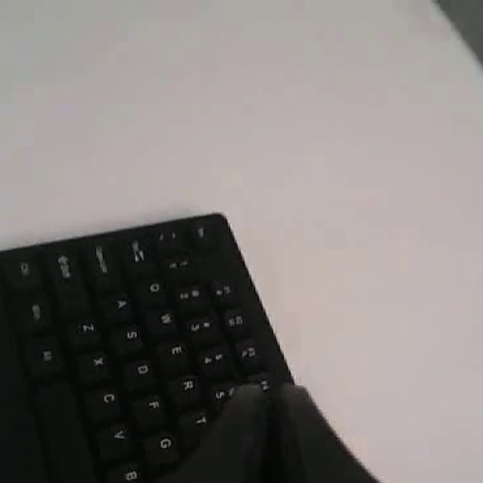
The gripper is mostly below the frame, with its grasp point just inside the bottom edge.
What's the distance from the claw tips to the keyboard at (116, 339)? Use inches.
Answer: 8.2 inches.
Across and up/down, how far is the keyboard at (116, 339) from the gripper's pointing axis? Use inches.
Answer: 2.8 inches left and 2.4 inches down.
